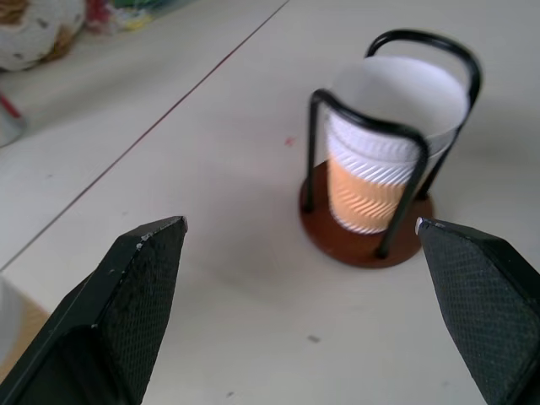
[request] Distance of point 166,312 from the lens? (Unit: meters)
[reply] It's roughly 0.082 m from the lens.
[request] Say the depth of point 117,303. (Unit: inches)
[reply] I'd say 2.4 in.
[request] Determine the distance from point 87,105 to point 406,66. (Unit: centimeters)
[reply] It's about 30.8 cm.
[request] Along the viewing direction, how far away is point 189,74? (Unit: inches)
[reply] 14.2 in or so.
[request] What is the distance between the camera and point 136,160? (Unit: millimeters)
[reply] Depth: 296 mm.
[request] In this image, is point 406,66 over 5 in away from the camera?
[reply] yes
